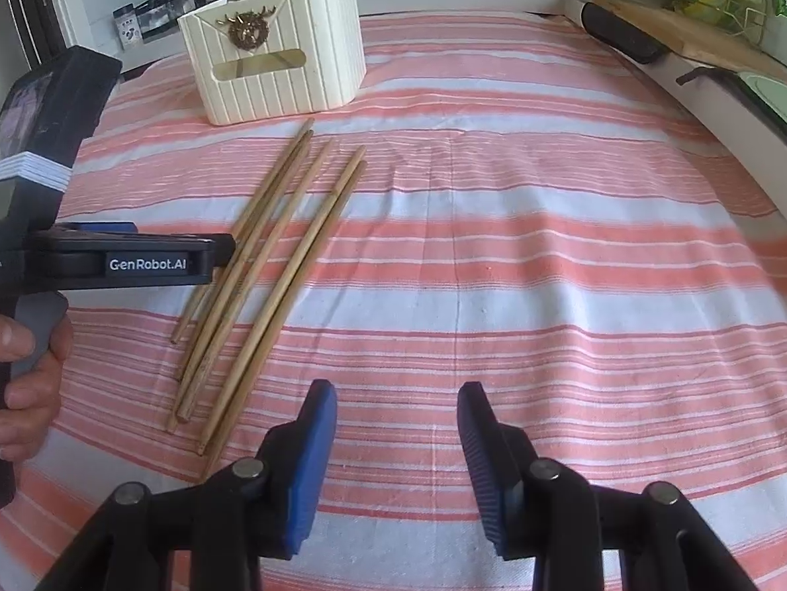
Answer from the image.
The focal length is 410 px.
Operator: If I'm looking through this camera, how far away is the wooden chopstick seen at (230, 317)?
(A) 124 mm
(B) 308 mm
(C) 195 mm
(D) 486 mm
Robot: C
